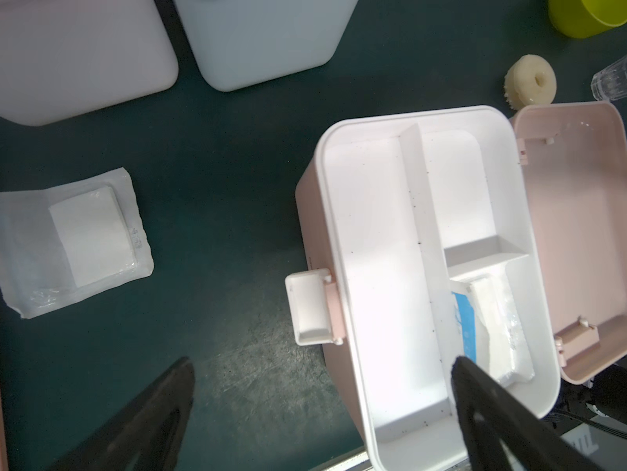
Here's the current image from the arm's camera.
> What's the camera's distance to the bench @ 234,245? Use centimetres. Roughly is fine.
27
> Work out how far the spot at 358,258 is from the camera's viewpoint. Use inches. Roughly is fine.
7
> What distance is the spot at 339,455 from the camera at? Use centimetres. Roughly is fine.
29
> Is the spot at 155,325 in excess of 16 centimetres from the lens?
yes
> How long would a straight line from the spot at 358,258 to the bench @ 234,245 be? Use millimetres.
141
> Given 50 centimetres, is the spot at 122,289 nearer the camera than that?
yes
